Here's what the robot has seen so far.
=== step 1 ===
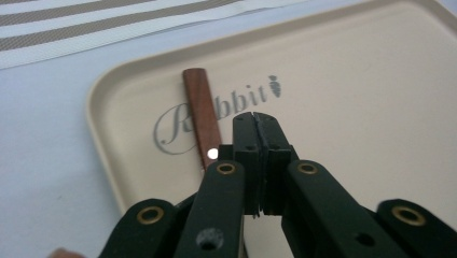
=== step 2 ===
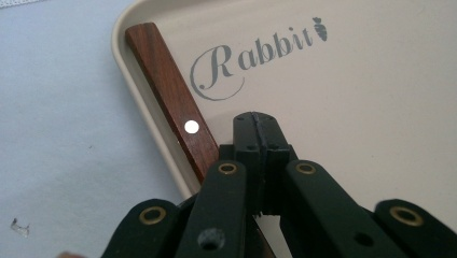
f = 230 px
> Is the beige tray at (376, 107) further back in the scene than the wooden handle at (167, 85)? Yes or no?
Yes.
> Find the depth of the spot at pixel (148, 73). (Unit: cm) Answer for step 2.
10.7cm.
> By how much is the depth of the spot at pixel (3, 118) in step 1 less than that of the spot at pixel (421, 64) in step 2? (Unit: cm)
2.6cm.
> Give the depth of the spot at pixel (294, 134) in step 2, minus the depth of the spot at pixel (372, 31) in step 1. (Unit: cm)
-11.4cm.
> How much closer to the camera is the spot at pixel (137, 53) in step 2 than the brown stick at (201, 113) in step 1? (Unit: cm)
3.5cm.
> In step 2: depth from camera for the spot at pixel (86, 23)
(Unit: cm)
12.8cm.
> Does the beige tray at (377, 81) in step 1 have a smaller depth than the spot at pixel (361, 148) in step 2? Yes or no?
No.
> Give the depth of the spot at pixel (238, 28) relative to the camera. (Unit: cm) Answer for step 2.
14.1cm.
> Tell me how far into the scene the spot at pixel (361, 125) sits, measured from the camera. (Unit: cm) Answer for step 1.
17.8cm.
